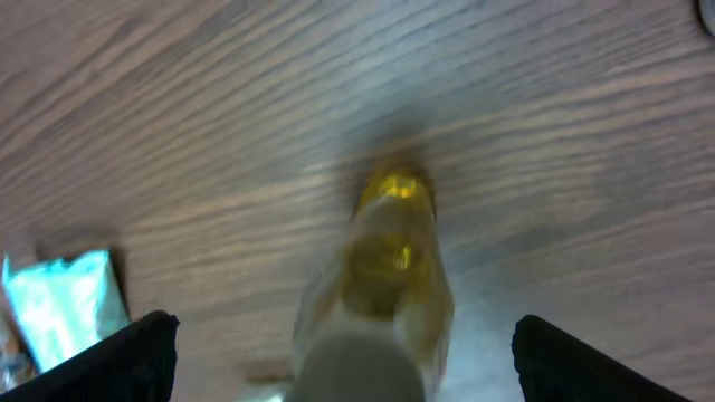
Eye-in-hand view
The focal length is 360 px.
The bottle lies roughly 1.4 cm from the fingertips.
